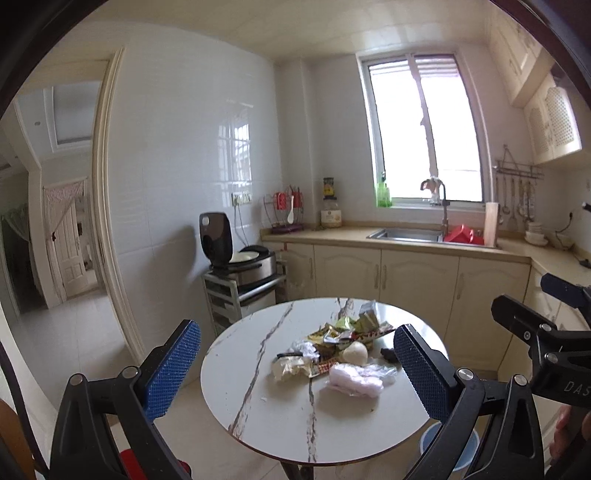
Prompt: Tell me how far into the scene the round marble-topped table @ (258, 413) sits, measured from the camera. Answer in a sentence.
Response: Looking through the camera, the round marble-topped table @ (258, 413) is about 12.9 inches away.

Prompt: Would you say the spot at pixel (455, 207) sits under 100 inches away from the camera? True or false?
Response: True.

Prompt: How far back from the lens is the spot at pixel (382, 143)? Answer in a sentence.
Response: The estimated depth of the spot at pixel (382, 143) from the camera is 61.1 inches.

Prompt: what depth is the spot at pixel (178, 376) at
Answer in a sentence.
Response: The spot at pixel (178, 376) lies at roughly 3.3 inches from the camera.

Prompt: Is the spot at pixel (338, 160) nearer the camera than the spot at pixel (362, 411), or is it the reverse? Answer in a sentence.
Response: The nearer to the camera, of the spot at pixel (338, 160) and the spot at pixel (362, 411), is the spot at pixel (362, 411).

Prompt: What is the Euclidean distance between the spot at pixel (382, 143) and the round marble-topped table @ (258, 413)? Answer in a sentence.
Response: Going straight from the spot at pixel (382, 143) to the round marble-topped table @ (258, 413) covers 72.1 inches.

